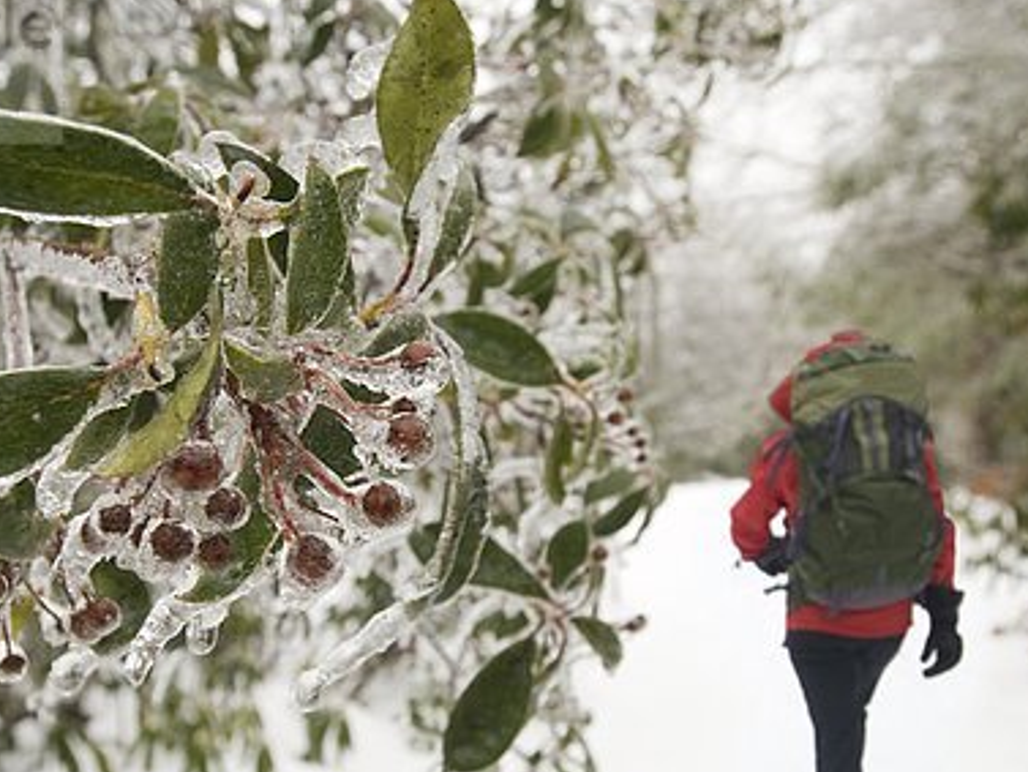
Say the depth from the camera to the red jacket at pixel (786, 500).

3.999 metres

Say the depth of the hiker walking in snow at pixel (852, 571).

3.819 metres

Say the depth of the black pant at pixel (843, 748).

4.083 metres

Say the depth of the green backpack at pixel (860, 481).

3.773 metres

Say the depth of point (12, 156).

2.991 metres

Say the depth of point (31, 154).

3.002 metres

